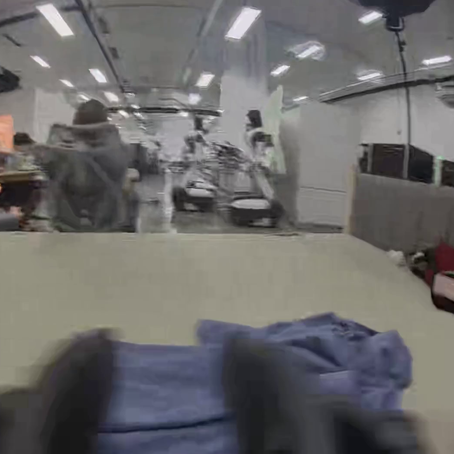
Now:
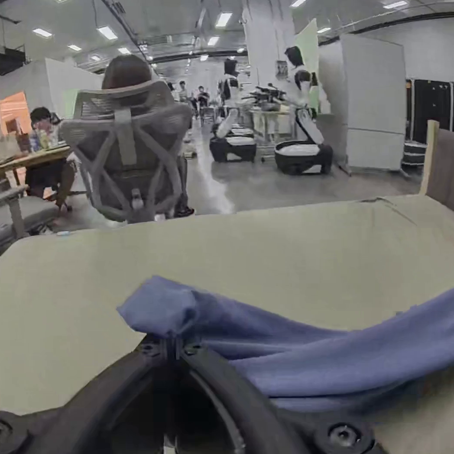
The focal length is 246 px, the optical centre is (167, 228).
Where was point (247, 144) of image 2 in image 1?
[204, 195]
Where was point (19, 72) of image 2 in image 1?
[10, 95]
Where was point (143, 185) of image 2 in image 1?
[91, 207]
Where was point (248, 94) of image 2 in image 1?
[211, 150]
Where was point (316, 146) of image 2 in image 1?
[266, 201]
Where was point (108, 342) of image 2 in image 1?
[30, 292]
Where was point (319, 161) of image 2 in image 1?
[268, 215]
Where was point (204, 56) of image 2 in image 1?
[185, 113]
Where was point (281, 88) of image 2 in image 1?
[238, 146]
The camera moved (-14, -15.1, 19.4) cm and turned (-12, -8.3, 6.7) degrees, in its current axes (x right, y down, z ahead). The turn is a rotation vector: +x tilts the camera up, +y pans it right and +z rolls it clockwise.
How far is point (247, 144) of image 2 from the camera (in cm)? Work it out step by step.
Match in image 1: (204, 195)
Lens distortion: too large to triangulate
Depth ~ 329.6 cm
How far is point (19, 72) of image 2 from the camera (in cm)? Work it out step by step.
Match in image 1: (10, 95)
Lens distortion: too large to triangulate
Depth ~ 492.6 cm
